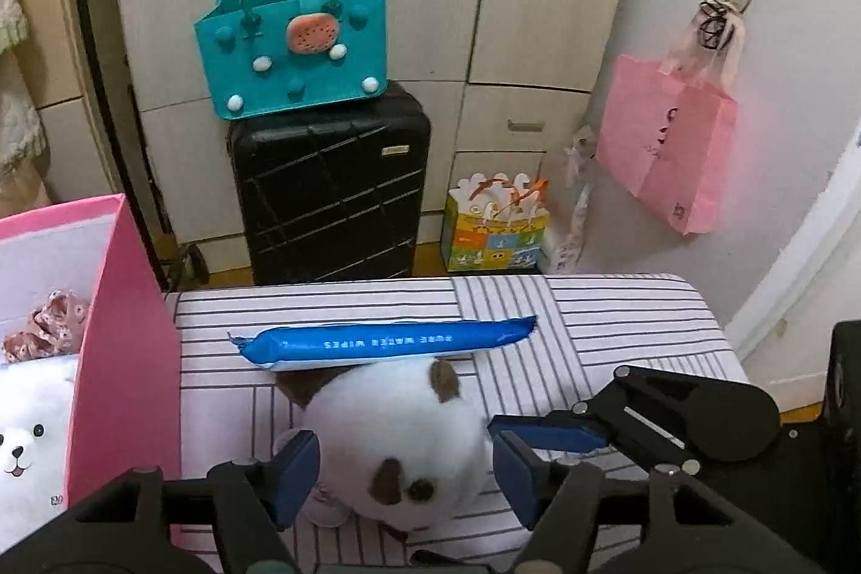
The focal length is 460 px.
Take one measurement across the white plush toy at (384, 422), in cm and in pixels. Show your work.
True size ≈ 6.7 cm
Opposite edges: (378, 362), (396, 529)
Apparent size = √((396 - 378)² + (529 - 362)²) = 168 px
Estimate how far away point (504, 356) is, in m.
0.277
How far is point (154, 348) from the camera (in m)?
0.201
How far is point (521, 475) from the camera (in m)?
0.111
